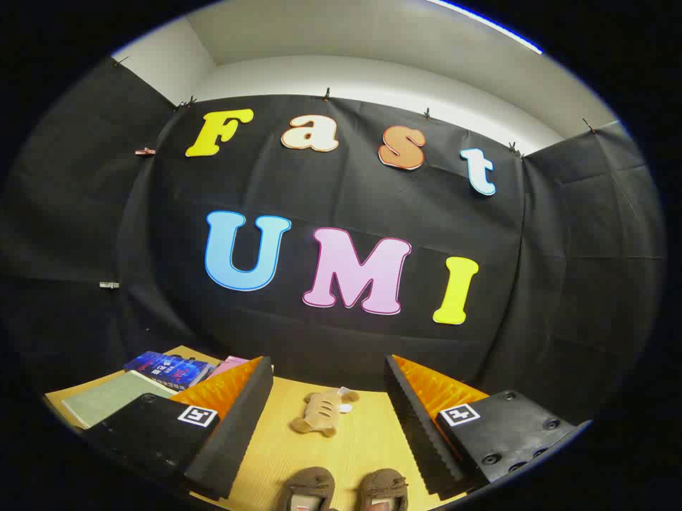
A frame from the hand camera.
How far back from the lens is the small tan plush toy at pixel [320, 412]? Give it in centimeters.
It's about 46.4 centimeters away.
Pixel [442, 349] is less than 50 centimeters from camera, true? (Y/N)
N
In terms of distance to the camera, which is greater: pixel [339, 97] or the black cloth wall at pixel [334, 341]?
I think pixel [339, 97].
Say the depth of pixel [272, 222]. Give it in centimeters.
It's about 84.1 centimeters away.
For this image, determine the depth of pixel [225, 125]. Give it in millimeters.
The camera is 906 millimeters from pixel [225, 125].
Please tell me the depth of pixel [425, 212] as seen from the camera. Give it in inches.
Estimated at 34.9 inches.
